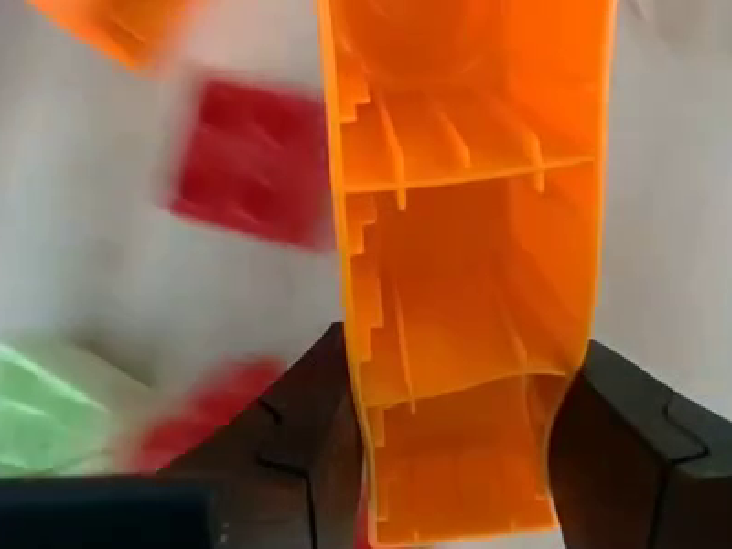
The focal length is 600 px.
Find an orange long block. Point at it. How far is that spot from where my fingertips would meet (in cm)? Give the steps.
Where the fingertips would meet: pixel (459, 354), depth ≈ 10.9 cm
Orange long block: pixel (467, 10), depth ≈ 11.0 cm
Ahead = object depth - fingertip depth = 11.0 - 10.9 = 0.1 cm
Right of the fingertips ≈ 0.2 cm
Down from the fingertips ≈ -6.3 cm
Straight-line distance = √(ahead² + right² + down²) = √(0.1² + 0.2² + (-6.3)²) = 6.3 cm
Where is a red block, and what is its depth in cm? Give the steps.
Position in the image: (251, 176)
Edge pixels: (246, 233), (278, 92)
Apparent size = √((278 - 246)² + (233 - 92)²) = 145 px
True size ≈ 2.9 cm
Distance from the camera = focal length · true size / apparent size = 600 · 2.9 / 145 = 12.0 cm
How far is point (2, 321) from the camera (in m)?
0.15
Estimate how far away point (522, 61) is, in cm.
10.2
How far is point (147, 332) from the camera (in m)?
0.14
